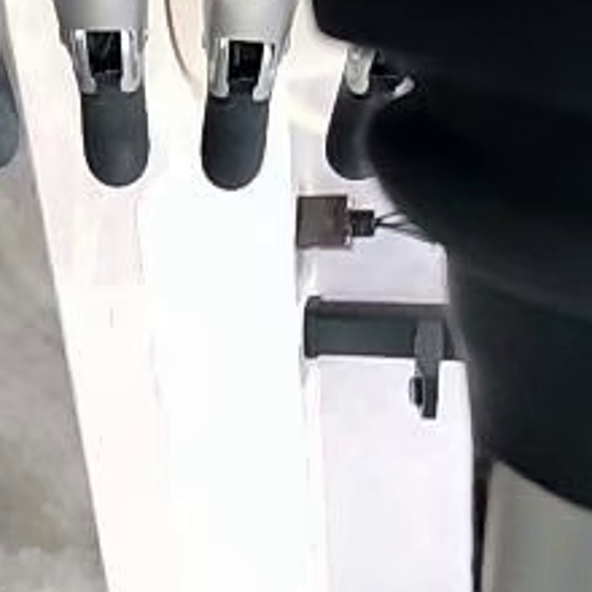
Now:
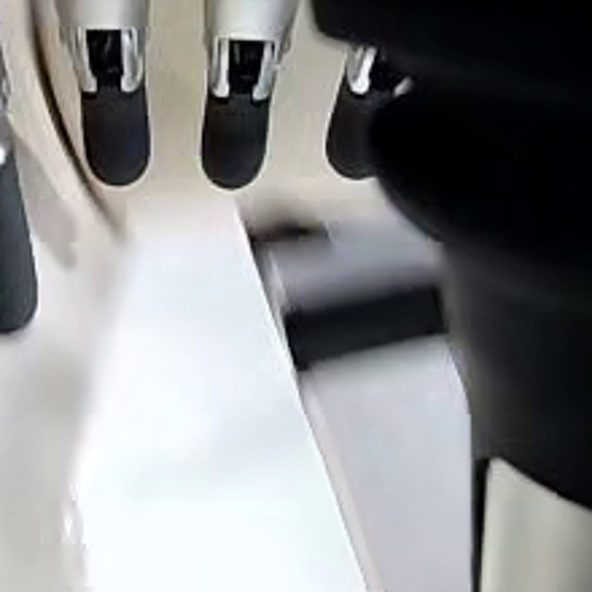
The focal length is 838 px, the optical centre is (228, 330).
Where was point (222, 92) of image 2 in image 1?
on the gripper
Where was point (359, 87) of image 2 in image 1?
on the gripper
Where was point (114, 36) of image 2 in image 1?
on the gripper
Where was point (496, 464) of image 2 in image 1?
on the gripper
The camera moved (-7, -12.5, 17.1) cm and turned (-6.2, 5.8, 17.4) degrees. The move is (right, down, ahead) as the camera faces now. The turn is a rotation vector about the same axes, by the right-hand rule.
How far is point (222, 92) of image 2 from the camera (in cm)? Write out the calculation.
Same point in image 1: it moves with the camera, so can't triangulate
Depth by eye ≈ 17.3 cm
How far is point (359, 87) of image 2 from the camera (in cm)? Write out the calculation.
Same point in image 1: it moves with the camera, so can't triangulate
Depth by eye ≈ 15.7 cm
